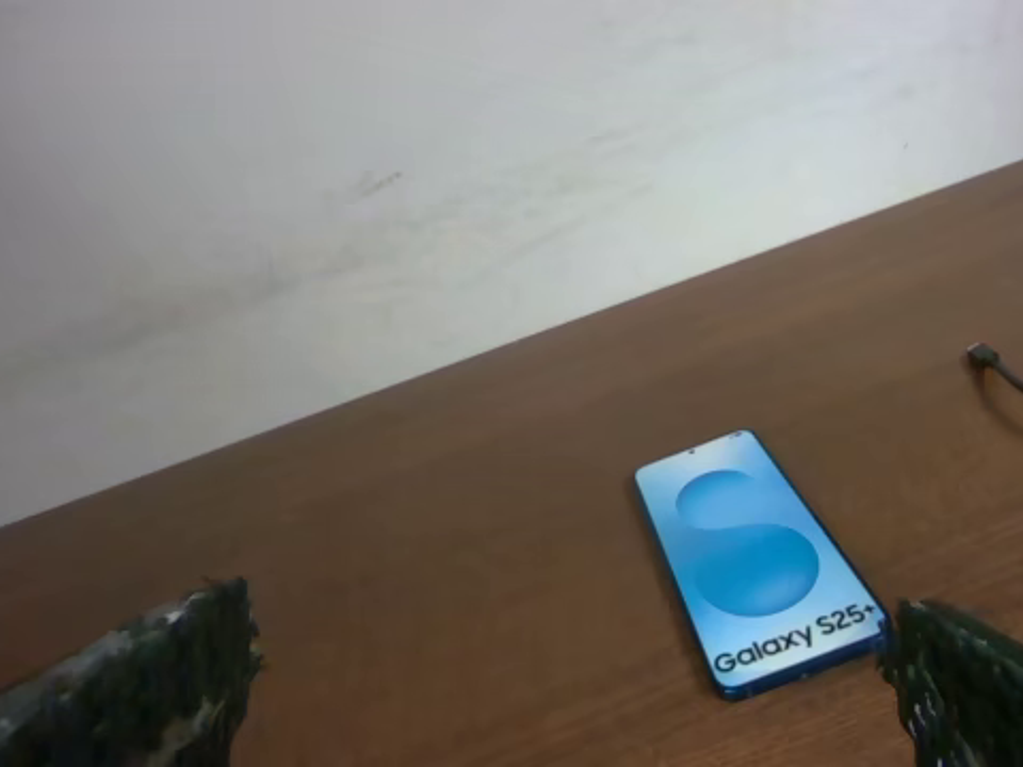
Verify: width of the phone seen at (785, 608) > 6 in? No
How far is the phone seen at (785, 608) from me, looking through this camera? Somewhere near 0.296 m.
